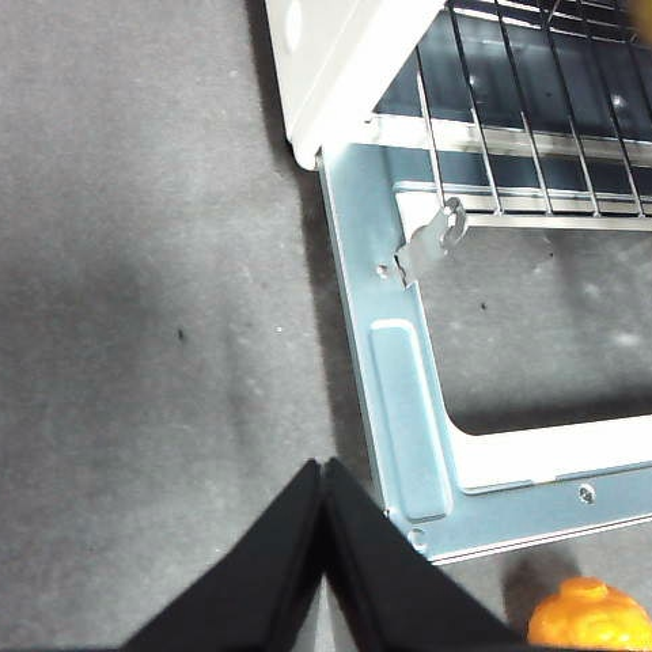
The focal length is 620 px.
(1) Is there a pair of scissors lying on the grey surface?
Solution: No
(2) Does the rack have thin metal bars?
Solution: Yes, it does
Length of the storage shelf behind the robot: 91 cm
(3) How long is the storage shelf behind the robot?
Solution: 91 cm
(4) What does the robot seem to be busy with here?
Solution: Working at an open toaster oven
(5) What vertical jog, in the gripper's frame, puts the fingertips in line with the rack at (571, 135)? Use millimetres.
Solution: Up by 52 mm
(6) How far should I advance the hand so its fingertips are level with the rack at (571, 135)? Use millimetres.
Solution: Roughly 222 mm
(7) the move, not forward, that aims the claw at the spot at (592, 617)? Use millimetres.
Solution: Right by 96 mm; down by 106 mm
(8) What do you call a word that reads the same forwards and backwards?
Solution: A word that reads the same in both directions is called a palindrome.
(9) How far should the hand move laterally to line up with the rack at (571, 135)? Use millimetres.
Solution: Right by 123 mm
